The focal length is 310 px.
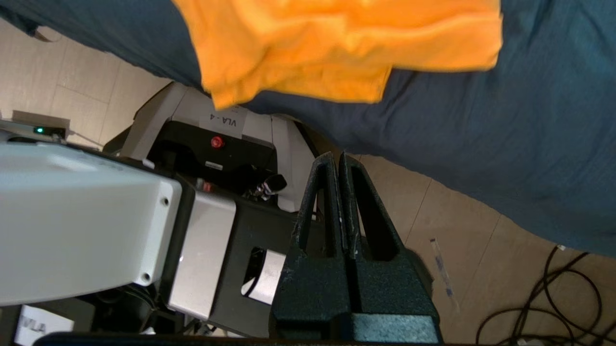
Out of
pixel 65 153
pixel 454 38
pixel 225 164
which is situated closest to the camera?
pixel 454 38

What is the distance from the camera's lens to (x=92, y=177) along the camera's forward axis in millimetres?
308

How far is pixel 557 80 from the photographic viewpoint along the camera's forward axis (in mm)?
276

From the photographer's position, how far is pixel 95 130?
110.8cm

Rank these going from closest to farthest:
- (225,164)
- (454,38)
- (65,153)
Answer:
1. (454,38)
2. (65,153)
3. (225,164)

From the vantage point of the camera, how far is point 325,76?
320 mm

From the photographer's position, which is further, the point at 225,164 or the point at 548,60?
the point at 225,164

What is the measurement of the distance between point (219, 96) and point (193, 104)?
0.457m

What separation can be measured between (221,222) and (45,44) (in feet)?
4.126

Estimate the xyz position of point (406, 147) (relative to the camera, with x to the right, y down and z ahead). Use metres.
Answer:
(0.114, -0.030, 0.369)

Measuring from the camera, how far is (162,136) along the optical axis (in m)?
0.733

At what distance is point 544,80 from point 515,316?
2.769 ft

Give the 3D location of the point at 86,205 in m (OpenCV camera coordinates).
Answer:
(-0.207, 0.030, 0.285)

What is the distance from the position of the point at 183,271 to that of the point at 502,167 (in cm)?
38.1

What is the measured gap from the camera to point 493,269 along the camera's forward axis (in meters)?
0.860

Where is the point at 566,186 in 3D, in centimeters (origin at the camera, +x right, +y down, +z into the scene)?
(26.1, 1.4, 31.6)

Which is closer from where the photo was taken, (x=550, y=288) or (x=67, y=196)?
(x=67, y=196)

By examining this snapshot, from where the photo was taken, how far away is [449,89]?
30.3cm

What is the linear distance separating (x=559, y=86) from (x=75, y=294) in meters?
0.496

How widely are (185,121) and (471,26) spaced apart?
2.132ft

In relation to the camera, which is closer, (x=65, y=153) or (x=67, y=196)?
(x=67, y=196)

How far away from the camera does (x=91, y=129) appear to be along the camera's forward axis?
1111mm

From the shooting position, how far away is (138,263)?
380 millimetres
